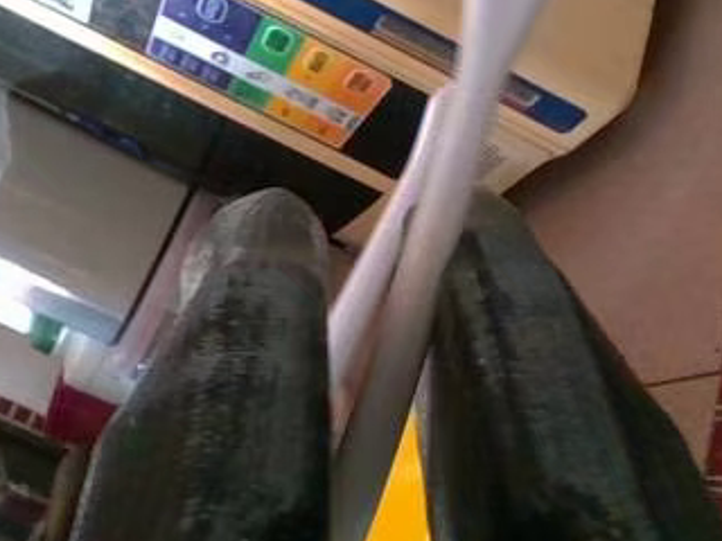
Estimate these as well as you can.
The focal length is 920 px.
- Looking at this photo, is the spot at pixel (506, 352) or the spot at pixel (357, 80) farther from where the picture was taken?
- The spot at pixel (357, 80)
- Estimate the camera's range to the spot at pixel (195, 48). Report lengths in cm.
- 38.4 centimeters
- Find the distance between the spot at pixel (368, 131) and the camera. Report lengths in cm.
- 39.6 centimeters
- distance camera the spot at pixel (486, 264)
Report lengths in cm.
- 7.5 centimeters
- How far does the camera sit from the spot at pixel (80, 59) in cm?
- 43.2 centimeters
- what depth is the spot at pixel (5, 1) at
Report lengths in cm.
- 40.2 centimeters
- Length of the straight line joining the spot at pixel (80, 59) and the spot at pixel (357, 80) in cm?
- 15.5 centimeters
